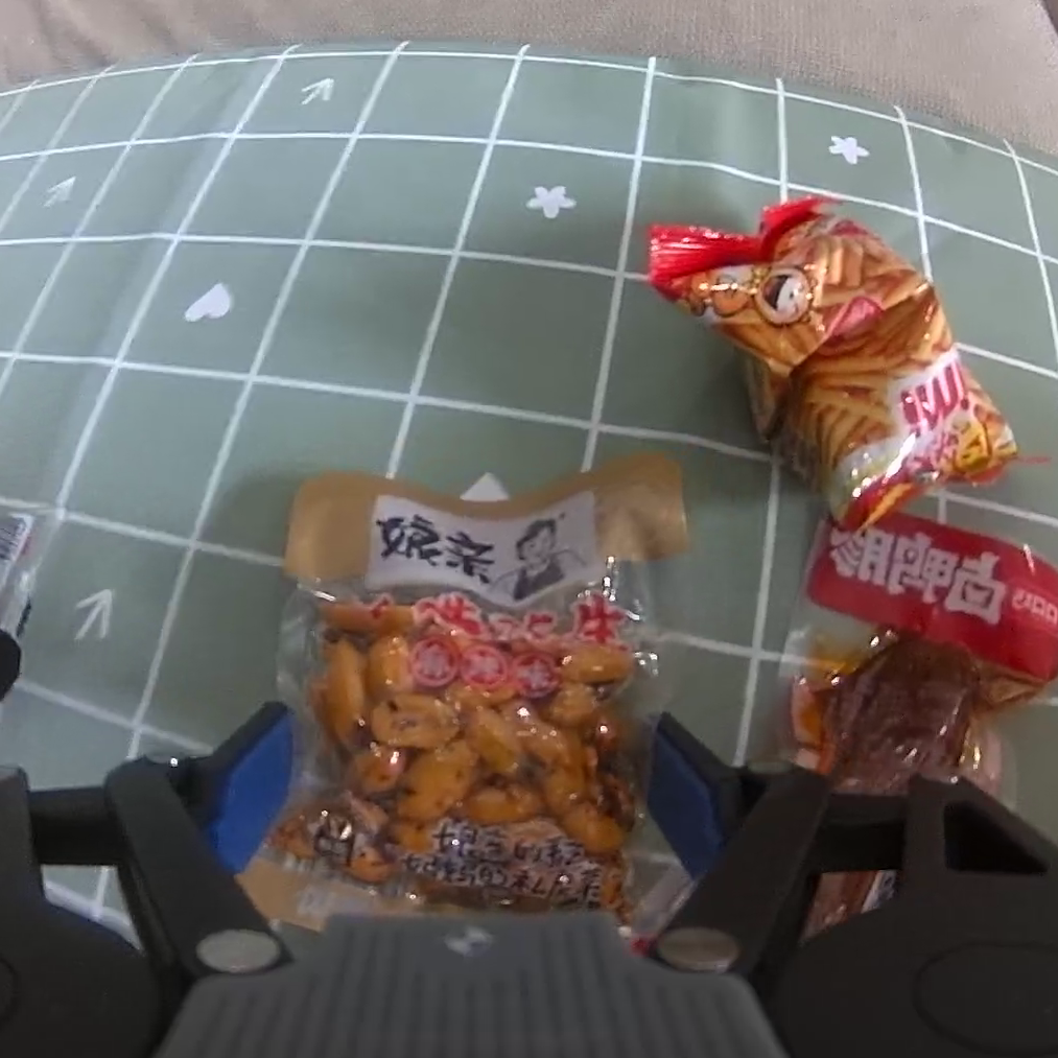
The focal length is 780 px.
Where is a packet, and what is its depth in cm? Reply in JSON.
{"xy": [471, 655], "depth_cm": 14.0}
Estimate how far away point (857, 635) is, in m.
0.17
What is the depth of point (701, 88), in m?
0.23
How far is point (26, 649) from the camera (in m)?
0.19
